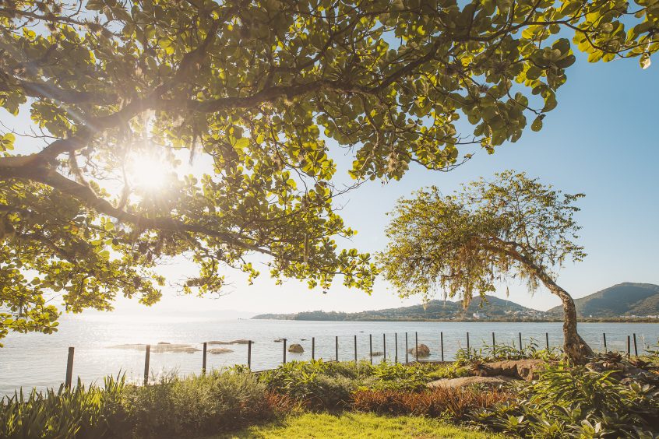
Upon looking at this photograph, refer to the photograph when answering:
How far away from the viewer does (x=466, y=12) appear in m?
2.71

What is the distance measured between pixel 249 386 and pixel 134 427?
3071 mm

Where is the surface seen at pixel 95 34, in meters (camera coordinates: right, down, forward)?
(-2.96, -2.34, 4.39)

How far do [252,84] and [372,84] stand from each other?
145 cm

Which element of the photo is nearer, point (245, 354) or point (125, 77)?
point (125, 77)

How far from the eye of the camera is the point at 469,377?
11.7 meters

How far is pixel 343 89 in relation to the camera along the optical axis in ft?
11.6

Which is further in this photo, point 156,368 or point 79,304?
point 156,368

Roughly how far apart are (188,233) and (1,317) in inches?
213

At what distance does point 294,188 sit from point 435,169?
8.07ft

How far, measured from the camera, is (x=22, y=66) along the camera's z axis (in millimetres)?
4004

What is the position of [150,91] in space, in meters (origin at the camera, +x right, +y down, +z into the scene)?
(-2.18, -1.56, 4.23)

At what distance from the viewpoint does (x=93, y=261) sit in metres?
6.88

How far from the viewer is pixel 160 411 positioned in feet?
24.1

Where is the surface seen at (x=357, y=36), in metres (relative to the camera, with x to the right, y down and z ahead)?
(0.33, -2.11, 4.00)

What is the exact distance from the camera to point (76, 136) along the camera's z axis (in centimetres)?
368

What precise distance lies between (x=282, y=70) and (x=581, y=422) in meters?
7.65

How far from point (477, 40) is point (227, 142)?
3830mm

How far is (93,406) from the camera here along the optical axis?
6918 mm

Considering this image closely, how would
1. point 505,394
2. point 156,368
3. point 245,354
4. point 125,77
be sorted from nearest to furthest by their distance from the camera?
1. point 125,77
2. point 505,394
3. point 156,368
4. point 245,354

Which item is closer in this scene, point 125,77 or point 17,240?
point 125,77

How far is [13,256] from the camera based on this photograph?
24.6 feet

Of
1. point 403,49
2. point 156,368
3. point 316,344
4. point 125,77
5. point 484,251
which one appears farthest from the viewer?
point 316,344
